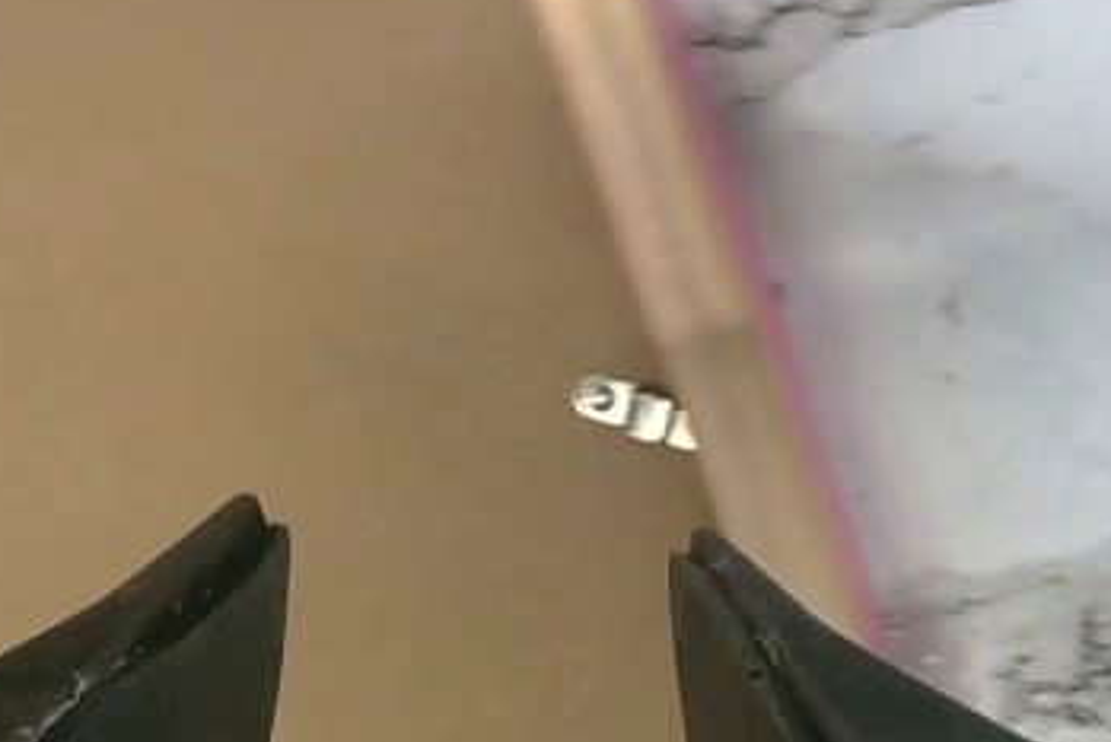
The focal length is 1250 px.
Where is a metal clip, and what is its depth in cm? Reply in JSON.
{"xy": [635, 409], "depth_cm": 21.5}
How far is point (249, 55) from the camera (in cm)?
21.8
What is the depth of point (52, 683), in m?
0.094
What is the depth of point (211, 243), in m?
0.233
